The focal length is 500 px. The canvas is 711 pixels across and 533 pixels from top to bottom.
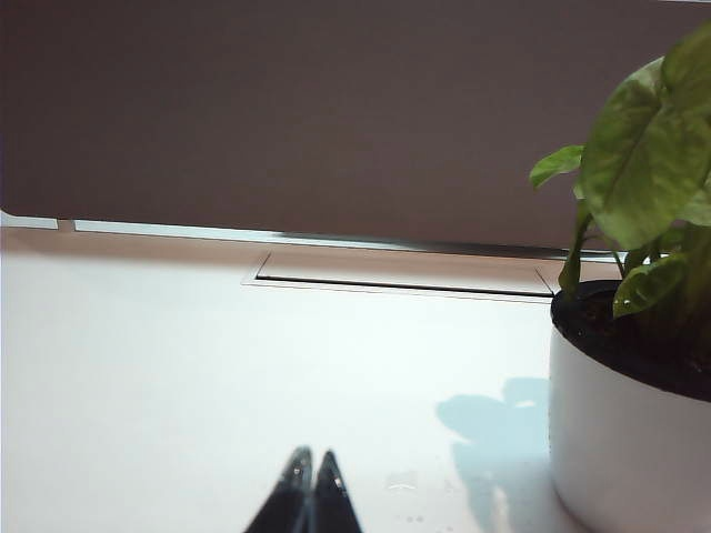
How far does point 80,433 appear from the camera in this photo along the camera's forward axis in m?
0.362

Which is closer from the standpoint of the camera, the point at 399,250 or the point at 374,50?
the point at 374,50

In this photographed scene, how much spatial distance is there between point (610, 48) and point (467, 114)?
184 mm

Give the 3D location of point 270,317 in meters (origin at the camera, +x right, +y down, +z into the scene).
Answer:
(-0.101, 0.053, 0.540)

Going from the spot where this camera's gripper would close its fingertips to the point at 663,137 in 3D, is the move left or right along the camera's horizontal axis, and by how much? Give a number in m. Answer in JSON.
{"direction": "right", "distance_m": 0.119}

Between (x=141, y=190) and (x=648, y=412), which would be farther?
(x=141, y=190)

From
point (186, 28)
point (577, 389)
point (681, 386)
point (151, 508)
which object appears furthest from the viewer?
point (186, 28)

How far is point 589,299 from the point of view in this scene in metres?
0.306

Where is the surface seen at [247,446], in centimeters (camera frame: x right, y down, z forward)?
(-8.3, 12.7, 35.8)

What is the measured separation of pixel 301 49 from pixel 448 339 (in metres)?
0.394

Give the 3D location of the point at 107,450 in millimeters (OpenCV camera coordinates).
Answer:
(-177, 126, 349)

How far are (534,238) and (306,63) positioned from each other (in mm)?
392

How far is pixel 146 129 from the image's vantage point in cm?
67.1

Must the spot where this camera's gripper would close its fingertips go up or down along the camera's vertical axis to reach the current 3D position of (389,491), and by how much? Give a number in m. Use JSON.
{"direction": "down", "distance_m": 0.106}

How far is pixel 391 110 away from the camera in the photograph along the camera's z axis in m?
0.651

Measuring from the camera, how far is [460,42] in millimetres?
616

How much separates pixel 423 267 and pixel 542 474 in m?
0.378

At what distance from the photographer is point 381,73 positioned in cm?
63.2

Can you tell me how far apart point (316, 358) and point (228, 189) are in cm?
33.7

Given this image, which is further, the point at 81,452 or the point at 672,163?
the point at 81,452

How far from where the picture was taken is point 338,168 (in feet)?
2.248

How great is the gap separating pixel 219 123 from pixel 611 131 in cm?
55.2

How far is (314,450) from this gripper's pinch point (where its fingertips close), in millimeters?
279

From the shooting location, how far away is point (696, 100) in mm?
177

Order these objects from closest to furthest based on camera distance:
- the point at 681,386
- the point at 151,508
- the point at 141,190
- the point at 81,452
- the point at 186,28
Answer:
1. the point at 681,386
2. the point at 151,508
3. the point at 81,452
4. the point at 186,28
5. the point at 141,190

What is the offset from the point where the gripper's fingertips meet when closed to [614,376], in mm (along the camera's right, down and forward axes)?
(131, 15, 152)

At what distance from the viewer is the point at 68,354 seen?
0.456m
